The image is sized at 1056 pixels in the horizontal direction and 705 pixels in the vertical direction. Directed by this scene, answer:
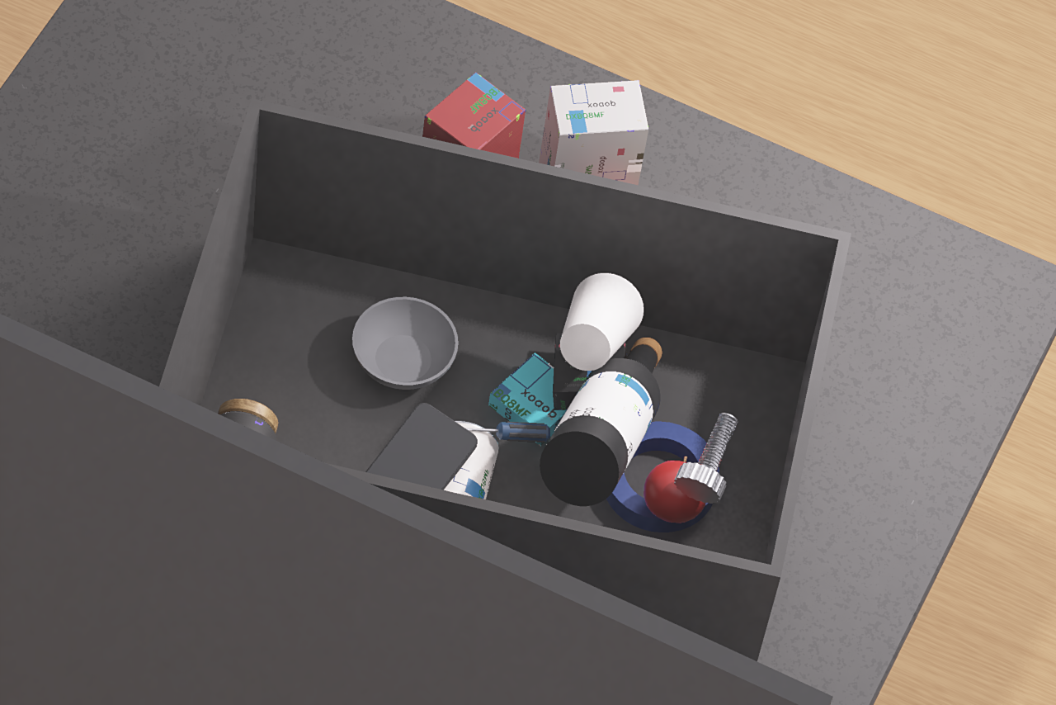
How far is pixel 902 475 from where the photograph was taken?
3.958m

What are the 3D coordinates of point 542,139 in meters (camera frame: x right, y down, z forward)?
(0.015, -0.218, 4.058)

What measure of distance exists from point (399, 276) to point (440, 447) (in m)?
0.267

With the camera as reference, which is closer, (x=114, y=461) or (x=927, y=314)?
(x=114, y=461)

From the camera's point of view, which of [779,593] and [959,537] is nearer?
[779,593]

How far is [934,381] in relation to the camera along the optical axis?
4.024m

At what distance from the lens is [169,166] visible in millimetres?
4089

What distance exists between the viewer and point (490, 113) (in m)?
3.905

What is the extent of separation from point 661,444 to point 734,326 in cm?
15.2

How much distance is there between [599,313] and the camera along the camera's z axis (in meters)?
3.830

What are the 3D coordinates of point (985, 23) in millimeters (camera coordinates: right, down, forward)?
(608, -437, 5261)

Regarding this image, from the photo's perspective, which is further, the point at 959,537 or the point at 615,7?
the point at 615,7

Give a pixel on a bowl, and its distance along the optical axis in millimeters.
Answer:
[405, 343], 3985 millimeters

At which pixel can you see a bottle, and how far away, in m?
(603,428), 3.696 m

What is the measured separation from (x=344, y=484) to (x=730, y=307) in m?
0.848

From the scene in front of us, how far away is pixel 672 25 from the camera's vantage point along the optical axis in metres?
5.213

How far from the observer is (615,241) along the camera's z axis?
391.9 centimetres

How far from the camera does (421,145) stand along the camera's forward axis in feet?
12.657

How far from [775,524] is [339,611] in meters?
0.601
